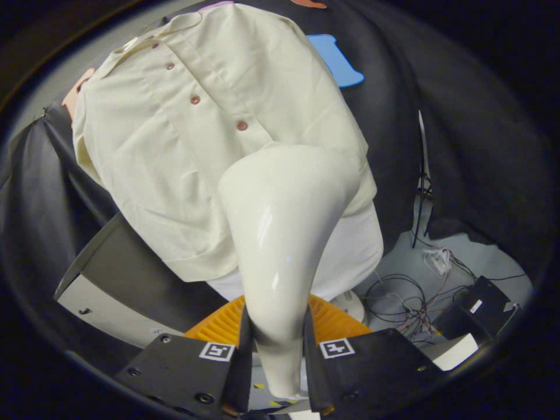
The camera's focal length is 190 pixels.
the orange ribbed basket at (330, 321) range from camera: 4 in
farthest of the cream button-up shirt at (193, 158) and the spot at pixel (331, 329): the cream button-up shirt at (193, 158)
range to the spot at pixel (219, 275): 11 in
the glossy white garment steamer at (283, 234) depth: 4 in
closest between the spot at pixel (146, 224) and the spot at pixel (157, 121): the spot at pixel (157, 121)
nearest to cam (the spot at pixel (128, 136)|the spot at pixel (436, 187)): the spot at pixel (128, 136)
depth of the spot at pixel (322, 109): 8 in
